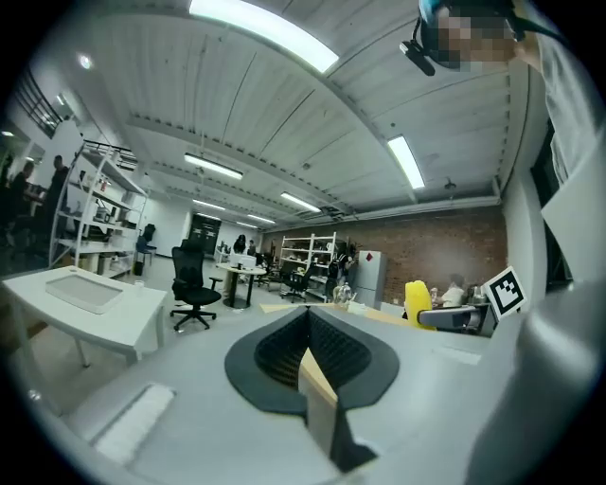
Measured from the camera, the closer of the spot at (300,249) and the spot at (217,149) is the spot at (217,149).
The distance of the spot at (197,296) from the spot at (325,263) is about 3.56 m.
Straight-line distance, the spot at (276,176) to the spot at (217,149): 1.25 m.
